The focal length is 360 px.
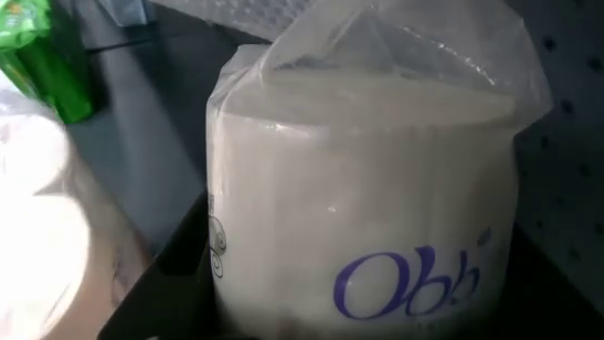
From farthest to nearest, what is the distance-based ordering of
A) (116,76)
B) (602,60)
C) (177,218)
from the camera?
(116,76), (177,218), (602,60)

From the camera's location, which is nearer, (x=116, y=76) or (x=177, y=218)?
(x=177, y=218)

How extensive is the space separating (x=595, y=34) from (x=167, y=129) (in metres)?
0.44

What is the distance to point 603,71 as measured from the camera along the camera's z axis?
0.472 feet

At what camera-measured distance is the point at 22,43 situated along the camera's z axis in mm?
373

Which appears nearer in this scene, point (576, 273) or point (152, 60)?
point (576, 273)

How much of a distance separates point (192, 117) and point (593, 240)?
0.44m

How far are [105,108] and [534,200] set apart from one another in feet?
1.70

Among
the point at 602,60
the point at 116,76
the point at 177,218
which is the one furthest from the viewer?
the point at 116,76

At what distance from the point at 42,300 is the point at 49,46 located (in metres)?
0.35

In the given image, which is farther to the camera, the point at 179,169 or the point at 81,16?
the point at 81,16

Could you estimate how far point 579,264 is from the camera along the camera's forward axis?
17.5 cm

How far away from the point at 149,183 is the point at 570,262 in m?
0.38

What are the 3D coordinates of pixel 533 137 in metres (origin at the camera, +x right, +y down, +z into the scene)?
(0.118, -0.017, 0.181)

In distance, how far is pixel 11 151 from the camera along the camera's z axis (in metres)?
0.20

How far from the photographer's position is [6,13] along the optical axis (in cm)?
41.1

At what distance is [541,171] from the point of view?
0.598ft

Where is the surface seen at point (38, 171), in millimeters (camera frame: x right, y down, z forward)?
(-136, 1, 189)

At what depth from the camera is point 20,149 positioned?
0.20 meters

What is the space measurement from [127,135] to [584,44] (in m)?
0.47

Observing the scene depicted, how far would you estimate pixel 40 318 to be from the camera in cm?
13.7

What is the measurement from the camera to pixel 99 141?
460 millimetres

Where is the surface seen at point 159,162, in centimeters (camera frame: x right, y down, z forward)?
(-16.6, -0.8, 42.9)
